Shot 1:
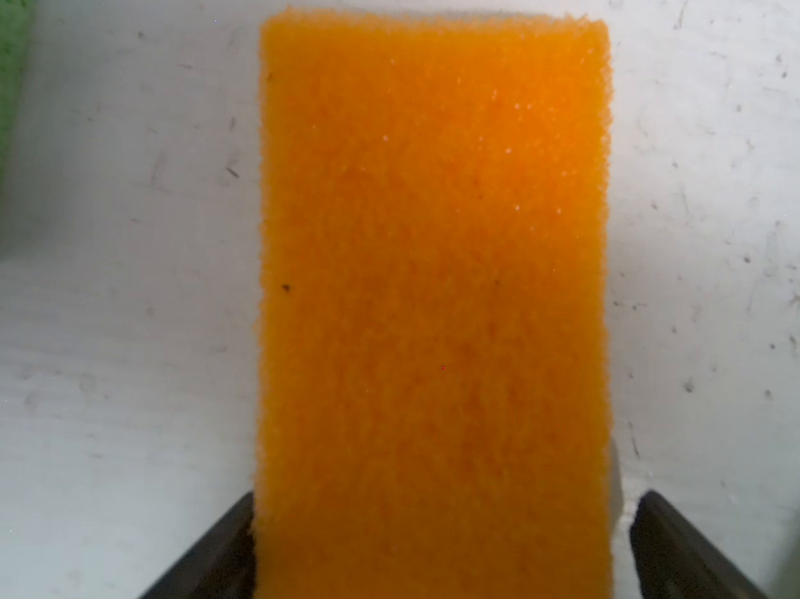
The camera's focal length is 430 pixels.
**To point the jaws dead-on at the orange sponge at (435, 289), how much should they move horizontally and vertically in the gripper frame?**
0.001 meters left and 0.047 meters up

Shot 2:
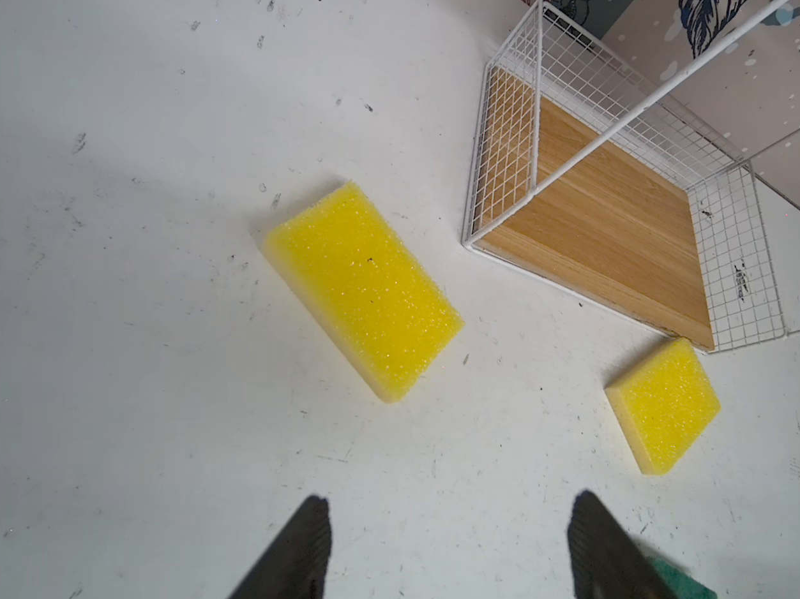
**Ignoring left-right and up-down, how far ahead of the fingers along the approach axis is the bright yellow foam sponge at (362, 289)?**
0.163 meters

